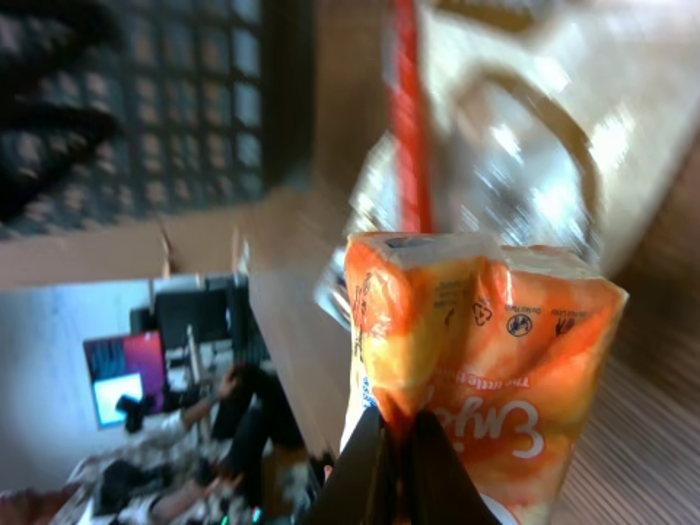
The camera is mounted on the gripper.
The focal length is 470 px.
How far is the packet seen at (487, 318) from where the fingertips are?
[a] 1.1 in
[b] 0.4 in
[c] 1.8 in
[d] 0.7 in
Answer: [a]
